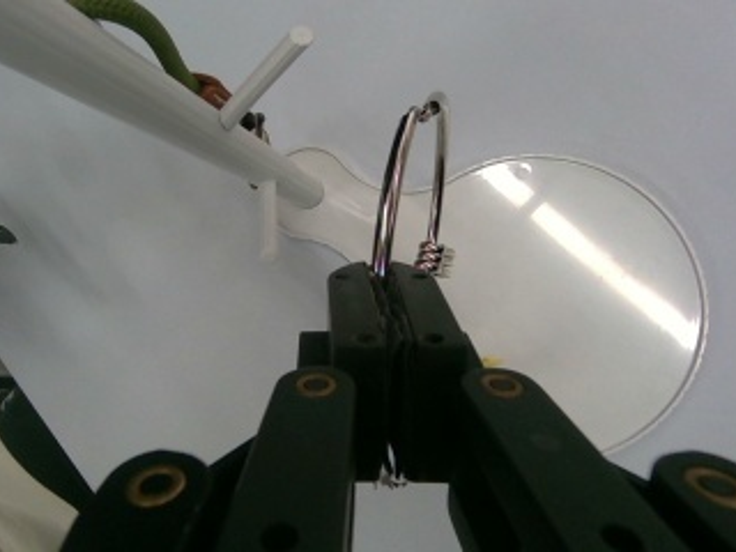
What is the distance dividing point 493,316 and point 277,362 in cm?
13.9

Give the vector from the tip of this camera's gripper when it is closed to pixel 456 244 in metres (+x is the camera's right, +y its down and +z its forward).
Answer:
(0.048, -0.024, 0.174)

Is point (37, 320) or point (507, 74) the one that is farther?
point (37, 320)

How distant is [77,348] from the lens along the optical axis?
35.8 centimetres

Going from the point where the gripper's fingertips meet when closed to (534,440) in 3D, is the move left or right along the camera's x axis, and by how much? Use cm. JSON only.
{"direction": "right", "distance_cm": 1.9}

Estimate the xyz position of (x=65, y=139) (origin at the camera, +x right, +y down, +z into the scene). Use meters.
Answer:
(-0.229, -0.104, 0.362)

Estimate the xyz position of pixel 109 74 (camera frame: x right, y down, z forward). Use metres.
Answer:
(-0.068, -0.053, 0.126)

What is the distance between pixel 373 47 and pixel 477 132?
85 millimetres

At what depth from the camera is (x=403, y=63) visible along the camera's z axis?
0.307 m

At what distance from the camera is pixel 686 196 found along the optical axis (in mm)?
272

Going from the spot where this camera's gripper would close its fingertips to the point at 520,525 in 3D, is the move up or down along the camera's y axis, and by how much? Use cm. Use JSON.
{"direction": "down", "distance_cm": 2.1}

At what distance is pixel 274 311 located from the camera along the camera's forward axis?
323 mm

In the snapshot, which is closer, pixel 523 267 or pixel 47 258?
pixel 523 267

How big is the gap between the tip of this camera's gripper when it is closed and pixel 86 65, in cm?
9.3

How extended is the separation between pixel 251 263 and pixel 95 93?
203 millimetres

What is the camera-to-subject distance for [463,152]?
0.298 metres

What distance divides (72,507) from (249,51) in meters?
0.413

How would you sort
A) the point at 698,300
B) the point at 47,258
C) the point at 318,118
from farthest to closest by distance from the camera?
the point at 47,258 → the point at 318,118 → the point at 698,300

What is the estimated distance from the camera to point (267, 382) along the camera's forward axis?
32.4 centimetres

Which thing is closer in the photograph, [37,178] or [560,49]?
[560,49]

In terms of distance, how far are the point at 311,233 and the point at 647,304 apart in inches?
7.36

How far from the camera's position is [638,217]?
26.7cm

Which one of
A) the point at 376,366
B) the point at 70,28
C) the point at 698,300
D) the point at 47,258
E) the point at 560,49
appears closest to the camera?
the point at 376,366

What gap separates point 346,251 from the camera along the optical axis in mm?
301

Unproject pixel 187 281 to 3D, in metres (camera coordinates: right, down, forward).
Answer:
(-0.125, 0.004, 0.338)

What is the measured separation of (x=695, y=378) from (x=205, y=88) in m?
0.276

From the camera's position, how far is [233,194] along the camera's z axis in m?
0.331
